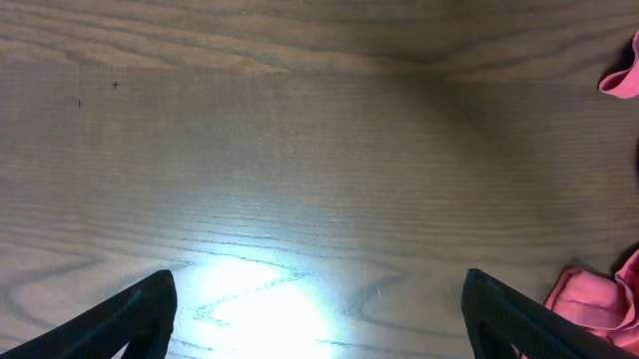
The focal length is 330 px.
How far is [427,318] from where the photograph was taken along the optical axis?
29.3 centimetres

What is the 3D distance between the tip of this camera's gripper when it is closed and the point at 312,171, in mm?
203

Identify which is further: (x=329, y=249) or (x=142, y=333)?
(x=329, y=249)

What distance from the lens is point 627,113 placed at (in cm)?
28.6

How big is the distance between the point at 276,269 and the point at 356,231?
0.267ft

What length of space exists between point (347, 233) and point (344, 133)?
0.091m

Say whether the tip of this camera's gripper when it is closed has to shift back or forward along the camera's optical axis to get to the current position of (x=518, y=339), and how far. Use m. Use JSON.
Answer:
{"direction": "back", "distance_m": 0.025}

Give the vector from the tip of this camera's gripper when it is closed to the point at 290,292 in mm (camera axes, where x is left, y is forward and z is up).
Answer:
(24, 201, -70)

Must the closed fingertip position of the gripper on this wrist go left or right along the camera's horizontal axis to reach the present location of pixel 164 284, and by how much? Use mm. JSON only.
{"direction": "left", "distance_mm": 42}

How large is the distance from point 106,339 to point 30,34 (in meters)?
0.361

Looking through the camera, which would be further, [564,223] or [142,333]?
[564,223]

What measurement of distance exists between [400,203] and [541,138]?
0.139 meters

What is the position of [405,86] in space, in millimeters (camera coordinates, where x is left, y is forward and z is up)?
(-80, 290, 82)

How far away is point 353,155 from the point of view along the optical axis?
29.2 cm

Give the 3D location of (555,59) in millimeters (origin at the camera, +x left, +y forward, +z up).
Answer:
(-213, 286, 106)

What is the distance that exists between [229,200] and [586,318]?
328 mm

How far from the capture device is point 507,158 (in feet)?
0.949

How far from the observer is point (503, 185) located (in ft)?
0.950

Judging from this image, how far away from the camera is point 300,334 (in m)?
0.296

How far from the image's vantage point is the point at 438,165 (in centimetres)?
29.1

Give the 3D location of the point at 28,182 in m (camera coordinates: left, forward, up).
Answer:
(0.269, 0.299, -0.005)

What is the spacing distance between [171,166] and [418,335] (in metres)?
0.274

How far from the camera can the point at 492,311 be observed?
7.9cm

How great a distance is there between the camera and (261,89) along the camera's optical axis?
0.962 feet
